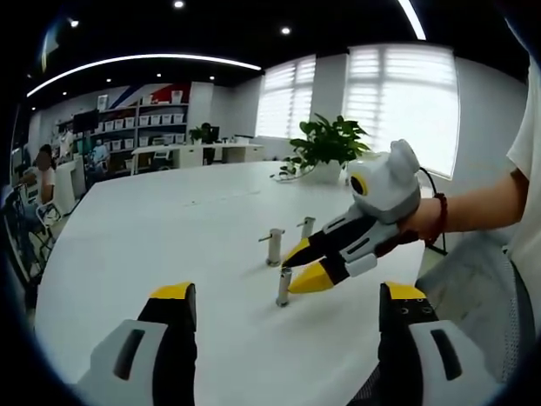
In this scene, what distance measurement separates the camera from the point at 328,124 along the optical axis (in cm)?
84.2

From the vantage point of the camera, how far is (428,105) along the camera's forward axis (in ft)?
4.495

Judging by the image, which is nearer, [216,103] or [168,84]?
[168,84]

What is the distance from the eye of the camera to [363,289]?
24.7 centimetres

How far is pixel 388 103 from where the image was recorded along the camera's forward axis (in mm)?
1816

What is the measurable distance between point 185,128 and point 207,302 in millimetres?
5321

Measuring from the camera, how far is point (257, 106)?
13.618ft

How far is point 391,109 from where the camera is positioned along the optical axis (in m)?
1.804

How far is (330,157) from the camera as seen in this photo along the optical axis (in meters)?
0.845

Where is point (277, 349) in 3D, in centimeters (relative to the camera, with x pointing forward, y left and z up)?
(15.7, -0.4, -16.4)

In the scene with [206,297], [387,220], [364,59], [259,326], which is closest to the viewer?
[387,220]

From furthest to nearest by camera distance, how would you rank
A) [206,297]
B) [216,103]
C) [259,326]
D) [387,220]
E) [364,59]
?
1. [216,103]
2. [364,59]
3. [206,297]
4. [259,326]
5. [387,220]

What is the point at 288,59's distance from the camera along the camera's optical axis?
3.129 metres

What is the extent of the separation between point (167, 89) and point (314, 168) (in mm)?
5271

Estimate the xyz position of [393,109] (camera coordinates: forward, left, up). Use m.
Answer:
(1.784, -1.590, 1.245)

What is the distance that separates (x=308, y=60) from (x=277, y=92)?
3.522 feet

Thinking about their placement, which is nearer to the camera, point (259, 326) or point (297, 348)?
point (297, 348)

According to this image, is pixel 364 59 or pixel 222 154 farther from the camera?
pixel 222 154

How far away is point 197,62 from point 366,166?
18.176 feet

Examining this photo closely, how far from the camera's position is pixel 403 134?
1.768 m

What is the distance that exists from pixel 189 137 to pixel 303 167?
4.763 meters

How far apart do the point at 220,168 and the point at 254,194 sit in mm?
511

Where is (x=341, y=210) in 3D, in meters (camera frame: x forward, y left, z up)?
(0.571, -0.232, -0.026)
